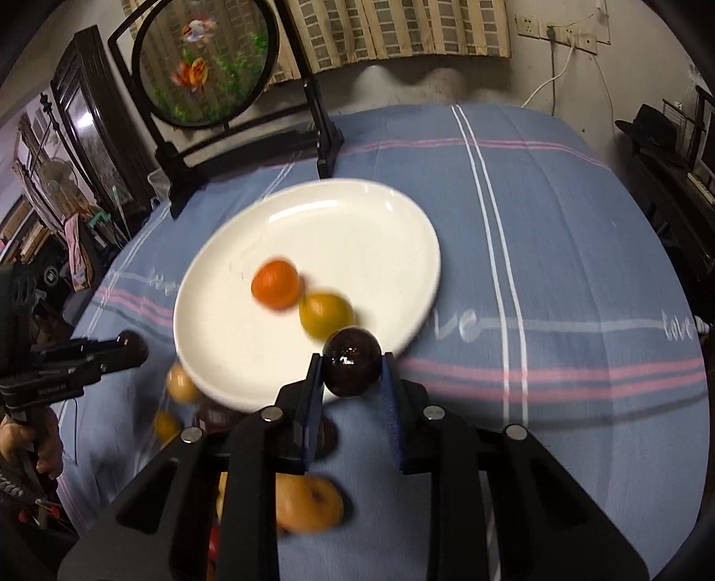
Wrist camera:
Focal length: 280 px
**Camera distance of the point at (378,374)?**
The distance between the lens and the point at (378,374) is 123 mm.

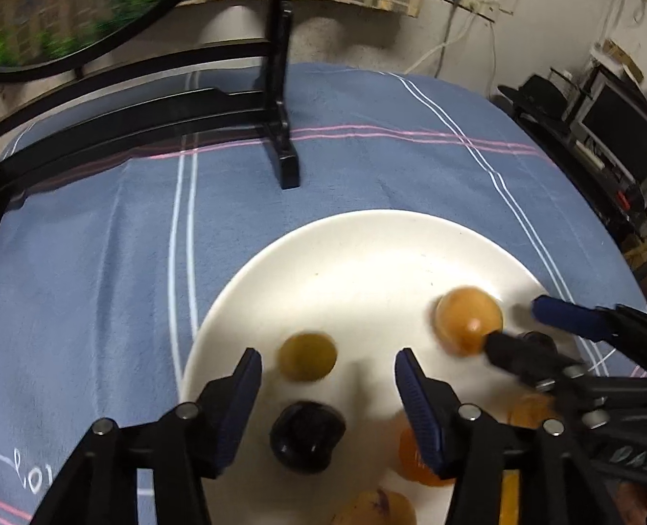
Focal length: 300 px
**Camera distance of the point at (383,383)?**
The distance between the lens and the point at (383,383) is 157 mm.

